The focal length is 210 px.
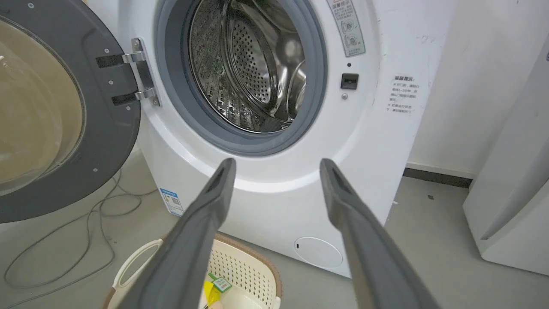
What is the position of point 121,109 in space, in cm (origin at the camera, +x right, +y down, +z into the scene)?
(-31.2, -8.6, 42.4)

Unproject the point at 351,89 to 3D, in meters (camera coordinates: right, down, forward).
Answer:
(0.111, -0.091, 0.305)

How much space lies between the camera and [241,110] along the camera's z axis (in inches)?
29.23

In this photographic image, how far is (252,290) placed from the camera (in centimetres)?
48.1

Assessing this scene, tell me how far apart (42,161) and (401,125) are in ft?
1.842

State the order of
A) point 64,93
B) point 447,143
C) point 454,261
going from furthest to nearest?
point 447,143 > point 454,261 > point 64,93

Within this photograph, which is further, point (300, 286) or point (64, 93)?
point (300, 286)

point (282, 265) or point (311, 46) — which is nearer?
point (311, 46)

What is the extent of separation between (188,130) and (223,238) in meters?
0.255

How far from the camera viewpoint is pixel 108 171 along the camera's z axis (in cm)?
45.9

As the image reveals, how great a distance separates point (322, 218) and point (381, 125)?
227mm

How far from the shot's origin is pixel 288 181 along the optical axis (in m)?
0.434

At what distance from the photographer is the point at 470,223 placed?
0.603 metres

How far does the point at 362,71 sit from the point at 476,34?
22.32 inches

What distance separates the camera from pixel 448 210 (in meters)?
0.695

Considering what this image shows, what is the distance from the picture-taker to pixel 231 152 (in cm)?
45.9

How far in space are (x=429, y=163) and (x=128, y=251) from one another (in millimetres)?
1063

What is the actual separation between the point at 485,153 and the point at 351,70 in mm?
733

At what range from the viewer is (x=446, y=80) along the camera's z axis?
641 millimetres

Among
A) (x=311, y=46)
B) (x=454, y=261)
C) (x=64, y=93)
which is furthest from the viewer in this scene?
(x=454, y=261)

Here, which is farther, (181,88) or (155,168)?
(155,168)

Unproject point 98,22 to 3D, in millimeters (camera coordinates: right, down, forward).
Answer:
(-309, -228, 355)

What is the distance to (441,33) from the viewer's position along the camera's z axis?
221 mm
